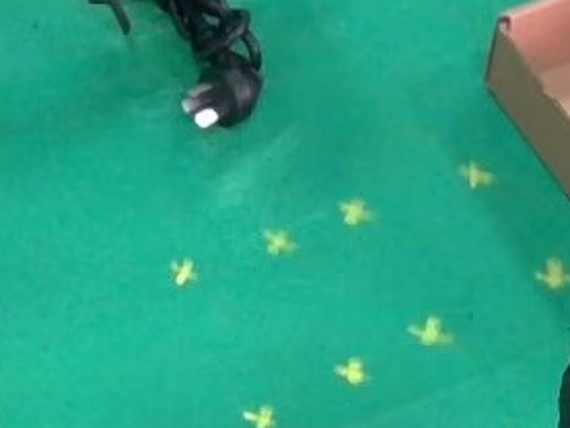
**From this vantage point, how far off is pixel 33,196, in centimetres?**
47.7cm.

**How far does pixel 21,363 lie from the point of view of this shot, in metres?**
0.418m.

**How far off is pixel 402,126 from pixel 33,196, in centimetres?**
20.5cm.

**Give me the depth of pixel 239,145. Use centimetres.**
50.0cm.

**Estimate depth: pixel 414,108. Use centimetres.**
51.8cm.

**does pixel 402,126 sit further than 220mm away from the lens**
Yes.

